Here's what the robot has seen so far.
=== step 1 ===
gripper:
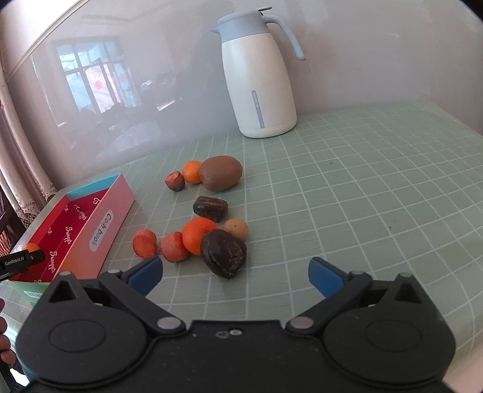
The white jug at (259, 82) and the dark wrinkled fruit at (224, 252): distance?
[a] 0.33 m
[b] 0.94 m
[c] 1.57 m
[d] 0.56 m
a
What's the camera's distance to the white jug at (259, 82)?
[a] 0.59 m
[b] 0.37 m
b
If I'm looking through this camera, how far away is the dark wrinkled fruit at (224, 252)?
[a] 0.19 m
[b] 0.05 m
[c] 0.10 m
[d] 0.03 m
a
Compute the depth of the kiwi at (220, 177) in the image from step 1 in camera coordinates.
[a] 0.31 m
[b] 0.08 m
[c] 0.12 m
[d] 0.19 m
a
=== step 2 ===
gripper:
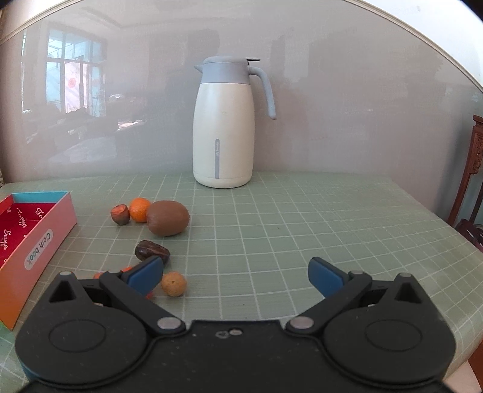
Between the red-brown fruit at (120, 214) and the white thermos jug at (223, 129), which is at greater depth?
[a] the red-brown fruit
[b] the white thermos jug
b
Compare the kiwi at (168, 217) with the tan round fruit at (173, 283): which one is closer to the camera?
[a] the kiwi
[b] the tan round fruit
b
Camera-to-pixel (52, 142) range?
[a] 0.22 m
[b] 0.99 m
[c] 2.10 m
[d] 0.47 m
d
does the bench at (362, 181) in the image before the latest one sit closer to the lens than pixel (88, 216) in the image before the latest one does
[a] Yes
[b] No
a
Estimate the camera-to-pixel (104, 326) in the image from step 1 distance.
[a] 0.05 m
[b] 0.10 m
a
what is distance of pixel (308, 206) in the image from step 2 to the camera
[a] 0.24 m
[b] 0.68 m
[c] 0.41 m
c
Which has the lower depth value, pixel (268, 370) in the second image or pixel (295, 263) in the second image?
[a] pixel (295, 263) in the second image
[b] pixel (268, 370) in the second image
b
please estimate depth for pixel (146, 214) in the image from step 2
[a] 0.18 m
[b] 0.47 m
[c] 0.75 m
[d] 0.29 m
d
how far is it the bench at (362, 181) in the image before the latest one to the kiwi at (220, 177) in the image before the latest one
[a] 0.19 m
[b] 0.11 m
a
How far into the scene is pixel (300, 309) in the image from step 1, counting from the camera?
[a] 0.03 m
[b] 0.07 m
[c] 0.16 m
c
